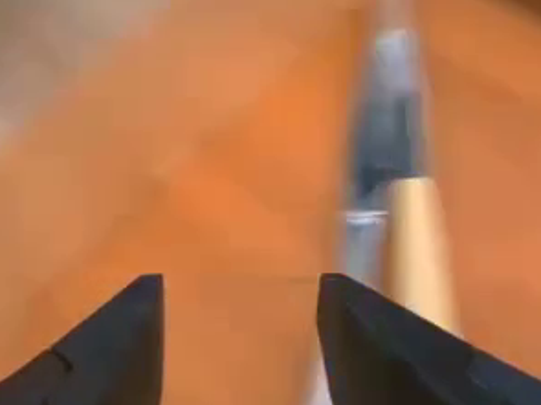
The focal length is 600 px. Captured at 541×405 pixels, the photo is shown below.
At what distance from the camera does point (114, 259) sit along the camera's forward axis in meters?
0.23

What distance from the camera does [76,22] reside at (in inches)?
11.10

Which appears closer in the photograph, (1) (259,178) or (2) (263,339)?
(2) (263,339)

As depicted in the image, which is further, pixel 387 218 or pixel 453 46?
pixel 453 46

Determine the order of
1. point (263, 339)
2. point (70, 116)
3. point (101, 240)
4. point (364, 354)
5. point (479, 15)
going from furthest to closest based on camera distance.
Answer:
point (479, 15) → point (101, 240) → point (263, 339) → point (70, 116) → point (364, 354)

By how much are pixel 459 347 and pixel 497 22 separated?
8.01 inches

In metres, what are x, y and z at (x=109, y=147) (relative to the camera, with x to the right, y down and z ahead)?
(-0.059, -0.020, 0.210)

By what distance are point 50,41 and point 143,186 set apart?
0.10m

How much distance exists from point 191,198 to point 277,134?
0.04 meters

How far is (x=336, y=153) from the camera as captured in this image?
0.773ft

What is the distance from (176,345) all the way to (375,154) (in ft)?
0.33

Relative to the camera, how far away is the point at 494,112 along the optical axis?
23.5 cm

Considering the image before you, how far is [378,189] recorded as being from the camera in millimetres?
221

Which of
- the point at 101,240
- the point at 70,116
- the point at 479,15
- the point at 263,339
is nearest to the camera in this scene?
the point at 70,116

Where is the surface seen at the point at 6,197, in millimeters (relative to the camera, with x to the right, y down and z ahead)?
(-87, -2, 187)

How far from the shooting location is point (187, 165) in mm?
241

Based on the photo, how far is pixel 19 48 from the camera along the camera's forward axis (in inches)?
11.03

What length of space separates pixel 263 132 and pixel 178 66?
0.05 m

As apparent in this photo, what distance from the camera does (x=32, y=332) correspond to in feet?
0.72

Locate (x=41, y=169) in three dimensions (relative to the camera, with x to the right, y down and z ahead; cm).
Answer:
(-7.7, -1.1, 19.2)

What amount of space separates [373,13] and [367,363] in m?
0.20

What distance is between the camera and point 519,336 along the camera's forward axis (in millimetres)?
202

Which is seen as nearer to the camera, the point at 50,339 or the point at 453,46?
the point at 50,339
